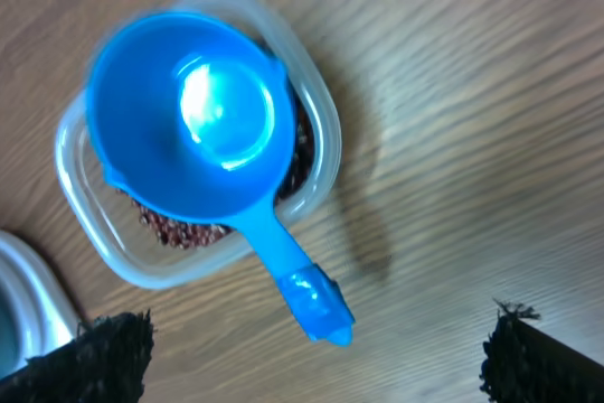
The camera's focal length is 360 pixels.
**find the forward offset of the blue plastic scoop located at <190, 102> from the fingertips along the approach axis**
Still 10.0 centimeters.

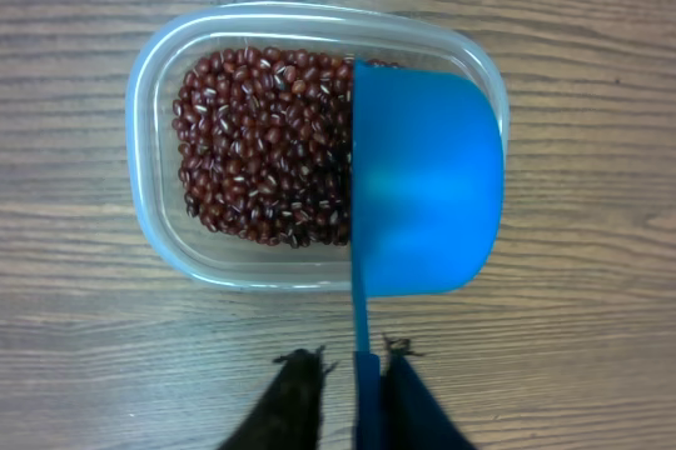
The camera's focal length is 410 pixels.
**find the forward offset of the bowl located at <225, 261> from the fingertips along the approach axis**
Still 8.7 centimeters.

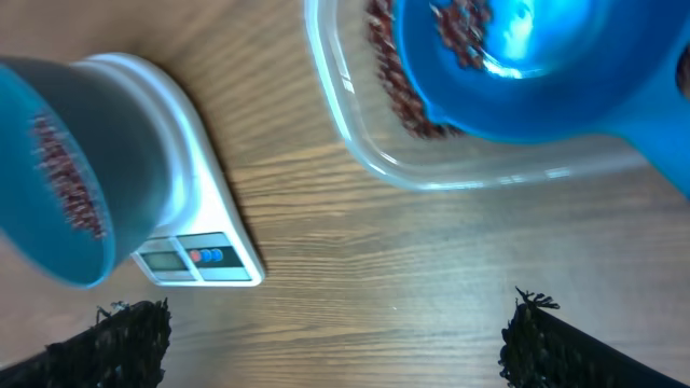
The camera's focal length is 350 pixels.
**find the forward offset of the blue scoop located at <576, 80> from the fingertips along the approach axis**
Still 7.1 centimeters.

